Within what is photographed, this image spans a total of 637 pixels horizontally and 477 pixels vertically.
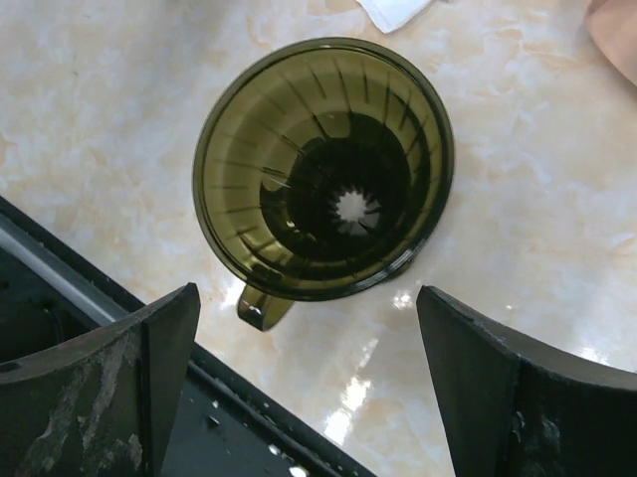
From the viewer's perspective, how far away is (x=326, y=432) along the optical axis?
0.714 feet

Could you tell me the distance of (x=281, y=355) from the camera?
0.23 metres

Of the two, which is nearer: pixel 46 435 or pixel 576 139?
pixel 46 435

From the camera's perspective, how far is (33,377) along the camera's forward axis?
0.07 meters

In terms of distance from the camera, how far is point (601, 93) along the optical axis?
7.86 inches

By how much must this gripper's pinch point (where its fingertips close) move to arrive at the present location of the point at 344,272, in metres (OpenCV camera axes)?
(0.014, -0.008, 0.009)

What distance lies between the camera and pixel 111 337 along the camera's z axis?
0.304 ft

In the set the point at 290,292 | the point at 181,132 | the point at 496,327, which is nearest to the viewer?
the point at 496,327

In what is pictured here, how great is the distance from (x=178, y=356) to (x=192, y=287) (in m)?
0.03

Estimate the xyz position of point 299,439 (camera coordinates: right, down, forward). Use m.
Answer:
(-0.011, 0.113, 0.222)

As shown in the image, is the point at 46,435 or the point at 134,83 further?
the point at 134,83

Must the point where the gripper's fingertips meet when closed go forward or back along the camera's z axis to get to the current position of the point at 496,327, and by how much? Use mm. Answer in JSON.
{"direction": "back", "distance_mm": 47}

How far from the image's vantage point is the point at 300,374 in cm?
22.6

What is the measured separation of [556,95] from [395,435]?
0.20 m

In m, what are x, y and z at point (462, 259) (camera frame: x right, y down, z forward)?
(0.077, 0.010, 0.209)

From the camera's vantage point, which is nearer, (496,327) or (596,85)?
(496,327)

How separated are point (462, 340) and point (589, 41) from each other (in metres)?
0.20

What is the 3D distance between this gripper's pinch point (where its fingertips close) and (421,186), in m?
0.06

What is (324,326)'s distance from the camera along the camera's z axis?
0.740 feet

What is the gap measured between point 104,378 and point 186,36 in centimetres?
27.1

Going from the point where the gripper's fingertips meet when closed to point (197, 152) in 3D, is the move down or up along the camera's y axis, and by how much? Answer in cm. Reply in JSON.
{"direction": "up", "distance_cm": 5.8}

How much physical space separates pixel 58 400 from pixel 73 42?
344 millimetres

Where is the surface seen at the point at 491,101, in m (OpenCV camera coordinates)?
(0.096, -0.078, 0.215)

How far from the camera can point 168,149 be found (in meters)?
0.27

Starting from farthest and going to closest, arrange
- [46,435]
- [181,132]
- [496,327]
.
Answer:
[181,132], [496,327], [46,435]

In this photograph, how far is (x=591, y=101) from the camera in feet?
0.66

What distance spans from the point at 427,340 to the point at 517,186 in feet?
0.38
